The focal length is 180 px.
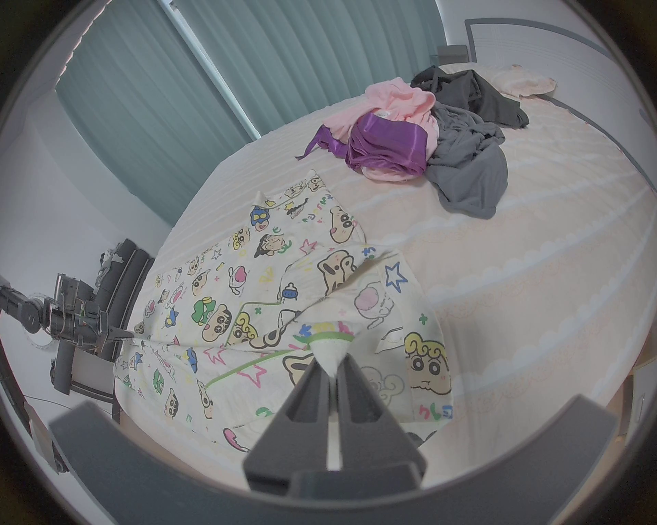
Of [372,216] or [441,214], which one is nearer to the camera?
[441,214]

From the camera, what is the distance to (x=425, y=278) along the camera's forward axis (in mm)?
151

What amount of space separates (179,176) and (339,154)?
2.030 metres

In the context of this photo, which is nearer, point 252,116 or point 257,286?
point 257,286

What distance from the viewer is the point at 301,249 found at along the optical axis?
0.709ft

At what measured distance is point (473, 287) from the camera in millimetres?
129

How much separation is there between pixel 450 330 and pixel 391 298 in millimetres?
57

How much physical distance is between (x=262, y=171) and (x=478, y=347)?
1.998ft

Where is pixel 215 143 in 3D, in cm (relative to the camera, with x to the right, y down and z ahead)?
(-101.5, -107.8, 122.5)

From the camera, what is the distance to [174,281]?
1.133 feet

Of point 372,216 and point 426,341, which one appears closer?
point 426,341

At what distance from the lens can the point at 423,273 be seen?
15.4 cm

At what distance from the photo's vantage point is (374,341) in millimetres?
137

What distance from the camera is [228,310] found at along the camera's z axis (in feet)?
0.720

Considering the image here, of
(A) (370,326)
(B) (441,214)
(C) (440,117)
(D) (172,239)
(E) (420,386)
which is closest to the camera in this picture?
(E) (420,386)

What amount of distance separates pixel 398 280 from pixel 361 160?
0.205 m

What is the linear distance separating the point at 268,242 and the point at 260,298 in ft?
0.299

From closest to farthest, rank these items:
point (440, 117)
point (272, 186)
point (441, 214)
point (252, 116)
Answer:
point (441, 214), point (440, 117), point (272, 186), point (252, 116)

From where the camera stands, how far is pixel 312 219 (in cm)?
22.7

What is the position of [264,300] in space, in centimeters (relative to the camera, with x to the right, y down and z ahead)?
(-7.6, 4.5, 20.3)

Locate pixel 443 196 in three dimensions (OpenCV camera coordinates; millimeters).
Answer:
(141, -82, 185)

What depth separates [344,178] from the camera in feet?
0.963

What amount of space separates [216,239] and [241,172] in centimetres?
40.4
